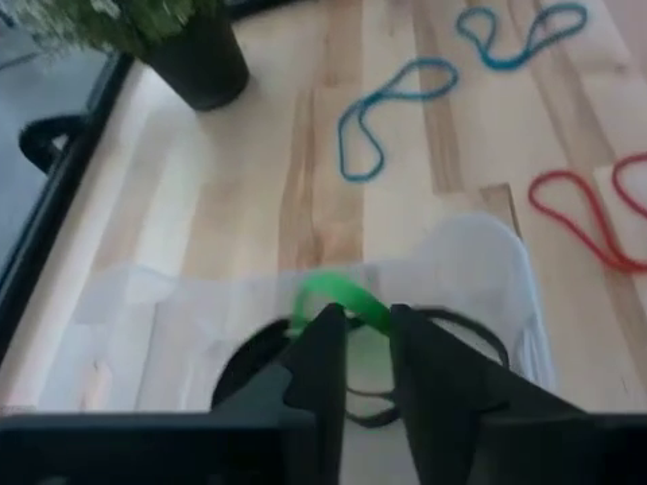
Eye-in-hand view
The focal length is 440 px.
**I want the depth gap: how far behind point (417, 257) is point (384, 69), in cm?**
9.7cm

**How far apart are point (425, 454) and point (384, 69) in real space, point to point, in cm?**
32.0cm

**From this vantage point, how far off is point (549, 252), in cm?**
22.3cm

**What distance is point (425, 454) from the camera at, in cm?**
7.7cm

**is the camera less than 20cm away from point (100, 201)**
No

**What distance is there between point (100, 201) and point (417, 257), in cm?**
28.5cm

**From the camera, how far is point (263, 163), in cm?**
33.4cm

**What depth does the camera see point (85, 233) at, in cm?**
36.5cm

